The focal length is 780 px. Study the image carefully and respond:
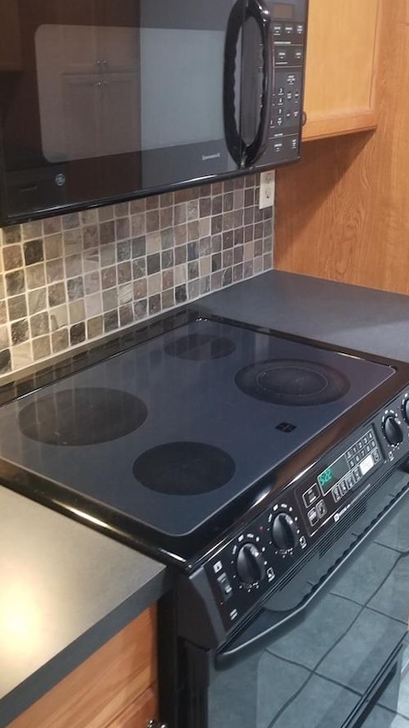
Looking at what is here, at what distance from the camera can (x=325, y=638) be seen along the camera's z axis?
1322 mm

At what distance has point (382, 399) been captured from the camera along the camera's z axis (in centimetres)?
139

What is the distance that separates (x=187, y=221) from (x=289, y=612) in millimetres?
970

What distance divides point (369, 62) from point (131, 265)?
74 centimetres

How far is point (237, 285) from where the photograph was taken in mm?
2014

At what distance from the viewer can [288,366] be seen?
1.54 meters

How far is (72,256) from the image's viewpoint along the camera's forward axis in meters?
1.52

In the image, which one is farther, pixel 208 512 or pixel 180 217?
pixel 180 217

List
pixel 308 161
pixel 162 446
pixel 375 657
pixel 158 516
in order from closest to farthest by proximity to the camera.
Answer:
1. pixel 158 516
2. pixel 162 446
3. pixel 375 657
4. pixel 308 161

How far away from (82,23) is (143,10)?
0.40 ft

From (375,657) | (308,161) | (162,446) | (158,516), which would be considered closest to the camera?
(158,516)

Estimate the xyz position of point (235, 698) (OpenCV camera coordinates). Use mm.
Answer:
(44, 470, 1111)

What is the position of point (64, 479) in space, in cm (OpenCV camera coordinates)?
(-20, 17, 113)

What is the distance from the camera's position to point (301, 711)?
1.33 metres

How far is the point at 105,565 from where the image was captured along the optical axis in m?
0.97

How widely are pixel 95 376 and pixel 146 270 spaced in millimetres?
337

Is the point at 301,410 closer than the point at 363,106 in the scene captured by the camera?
Yes

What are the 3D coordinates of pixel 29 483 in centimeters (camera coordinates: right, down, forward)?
(-25, 17, 112)

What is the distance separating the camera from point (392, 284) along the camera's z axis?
1.99 meters

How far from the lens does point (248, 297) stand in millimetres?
1940

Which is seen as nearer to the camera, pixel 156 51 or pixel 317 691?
pixel 156 51

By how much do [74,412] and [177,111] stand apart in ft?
1.75

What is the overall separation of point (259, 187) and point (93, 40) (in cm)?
100
